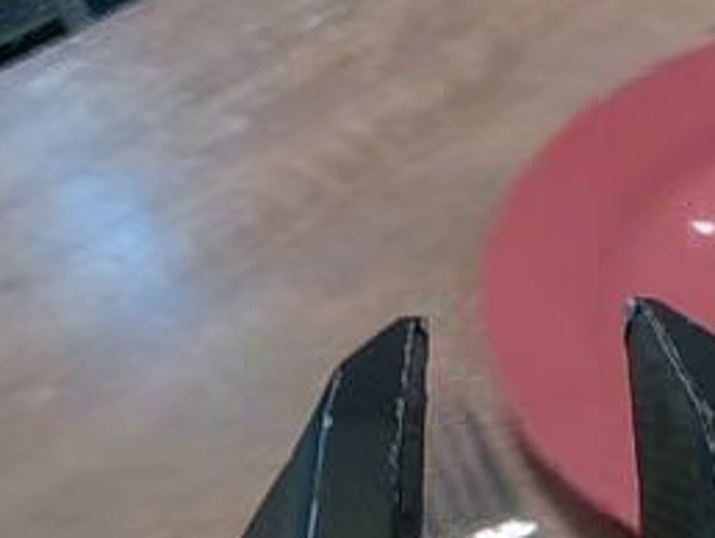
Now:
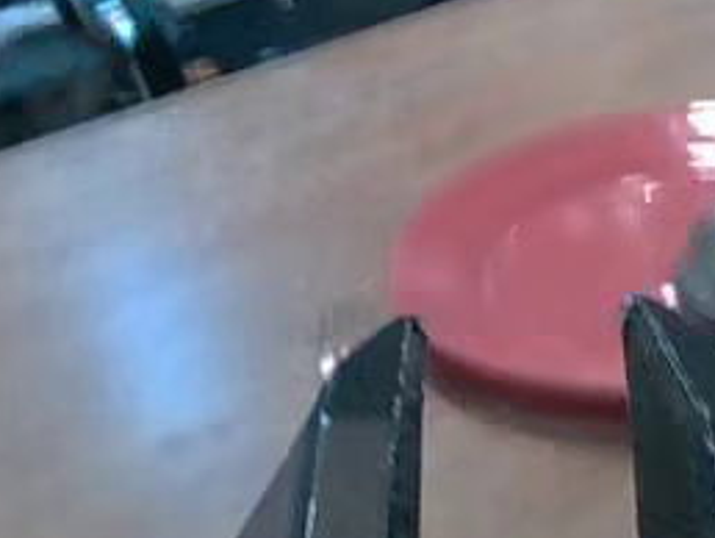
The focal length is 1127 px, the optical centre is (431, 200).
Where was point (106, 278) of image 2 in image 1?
[60, 353]
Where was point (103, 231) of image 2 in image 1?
[41, 264]
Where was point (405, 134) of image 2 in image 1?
[422, 71]
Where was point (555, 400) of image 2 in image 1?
out of view
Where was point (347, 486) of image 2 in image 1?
on the gripper
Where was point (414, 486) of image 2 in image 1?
on the gripper
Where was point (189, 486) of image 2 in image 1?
out of view
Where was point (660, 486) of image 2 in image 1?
on the gripper
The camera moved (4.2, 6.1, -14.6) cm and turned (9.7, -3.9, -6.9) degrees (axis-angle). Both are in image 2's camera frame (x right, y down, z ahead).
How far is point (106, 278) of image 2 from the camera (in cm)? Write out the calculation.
In image 1: (60, 353)
Lens distortion: small
Corrected for the turn = (60, 353) rotated by (-9.7, 3.9, 6.9) degrees = (105, 505)
Shift in y = 505 - 278 = 227 px
Pixels from centre = 505 - 200 = 305 px
Depth = (focal length * move down - pixels from centre * move ahead) / shift = (1127 * 6.1 - 305 * (-14.6)) / 227 = (6874.7 - (-4453)) / 227 = 11327.7 / 227 = 49.9 cm
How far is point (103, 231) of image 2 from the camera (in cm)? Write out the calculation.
In image 1: (41, 264)
Lens distortion: small
Corrected for the turn = (41, 264) rotated by (-9.7, 3.9, 6.9) degrees = (102, 412)
Shift in y = 412 - 231 = 181 px
Pixels from centre = 412 - 200 = 212 px
Depth = (focal length * move down - pixels from centre * move ahead) / shift = (1127 * 6.1 - 212 * (-14.6)) / 181 = (6874.7 - (-3095.2)) / 181 = 9969.9 / 181 = 55.1 cm
